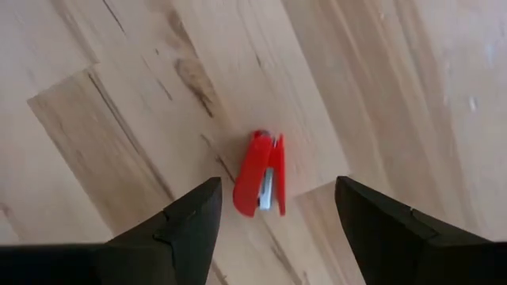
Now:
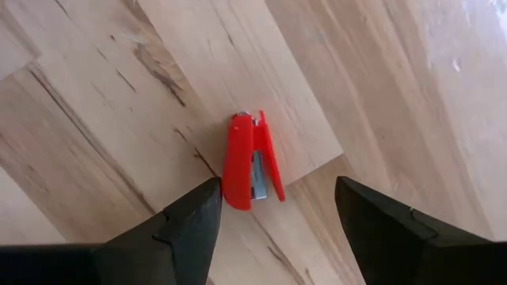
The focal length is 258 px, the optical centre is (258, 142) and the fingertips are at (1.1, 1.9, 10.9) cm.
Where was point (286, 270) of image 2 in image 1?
[286, 270]
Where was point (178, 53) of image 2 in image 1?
[211, 70]
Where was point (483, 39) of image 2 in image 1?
[504, 81]
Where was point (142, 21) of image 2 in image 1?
[183, 40]
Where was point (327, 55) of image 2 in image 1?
[346, 83]
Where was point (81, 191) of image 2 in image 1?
[117, 178]
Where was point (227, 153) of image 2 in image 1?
[244, 163]
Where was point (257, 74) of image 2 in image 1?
[280, 94]
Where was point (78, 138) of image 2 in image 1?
[119, 133]
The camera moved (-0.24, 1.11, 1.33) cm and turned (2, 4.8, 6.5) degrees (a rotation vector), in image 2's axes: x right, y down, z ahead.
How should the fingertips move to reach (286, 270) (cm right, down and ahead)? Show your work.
In image 1: (286, 270)
Lens distortion: small
Without the rotation = (286, 270) rotated by (-2, -4.8, -6.5) degrees = (280, 277)
Parallax in y = 277 - 270 = 7 px, too small to triangulate
Depth ~ 13.8 cm
Right of the camera = (x - centre x) * depth / focal length = (286 - 258) * 13.8 / 258 = 1.5 cm
Down from the camera = (y - centre y) * depth / focal length = (270 - 142) * 13.8 / 258 = 6.8 cm
From the fingertips = (right, down, depth) - fingertips = (1.5, 6.8, 13.8) - (1.1, 1.9, 10.9) = (0.4, 4.9, 2.9) cm
Between the fingers? no
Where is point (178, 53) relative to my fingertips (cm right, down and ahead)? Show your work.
In image 1: (211, 70)
Lens distortion: small
Without the rotation = (211, 70) rotated by (-2, -4.8, -6.5) degrees = (181, 85)
Parallax in y = 85 - 53 = 32 px
Pixels from centre = 85 - 142 = -57 px
Depth = (focal length * move down - pixels from centre * move ahead) / parallax = (258 * 1.11 - (-57) * 1.33) / 32 = (286.38 - (-75.81)) / 32 = 362.19 / 32 = 11.3 cm
Right of the camera = (x - centre x) * depth / focal length = (178 - 258) * 11.3 / 258 = -3.5 cm
Down from the camera = (y - centre y) * depth / focal length = (53 - 142) * 11.3 / 258 = -3.9 cm
From the fingertips = (right, down, depth) - fingertips = (-3.5, -3.9, 11.3) - (1.1, 1.9, 10.9) = (-4.6, -5.8, 0.4) cm
Between the fingers? no
